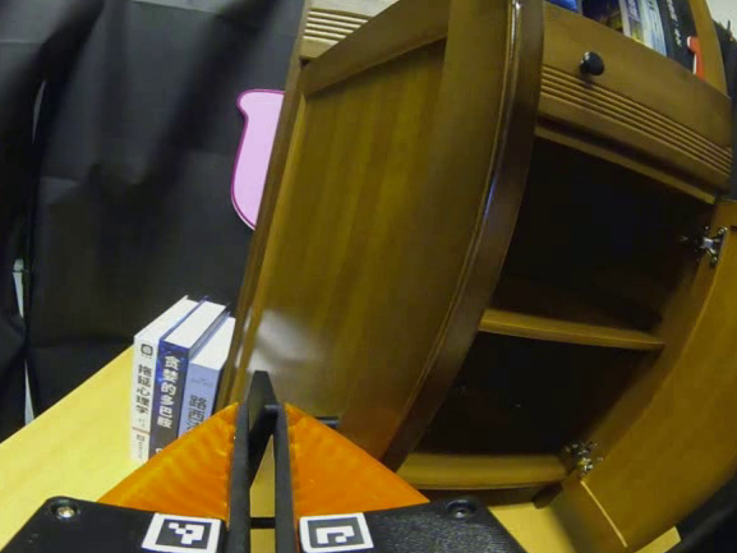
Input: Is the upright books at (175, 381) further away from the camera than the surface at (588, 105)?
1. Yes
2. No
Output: 1
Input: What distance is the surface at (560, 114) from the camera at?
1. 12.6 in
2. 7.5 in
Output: 1
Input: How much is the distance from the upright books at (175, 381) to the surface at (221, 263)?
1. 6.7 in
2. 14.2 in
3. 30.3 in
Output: 2
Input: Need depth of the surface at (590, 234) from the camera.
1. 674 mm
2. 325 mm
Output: 1
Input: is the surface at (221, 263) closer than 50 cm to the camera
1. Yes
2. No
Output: 2
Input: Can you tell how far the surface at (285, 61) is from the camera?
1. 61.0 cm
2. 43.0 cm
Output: 1
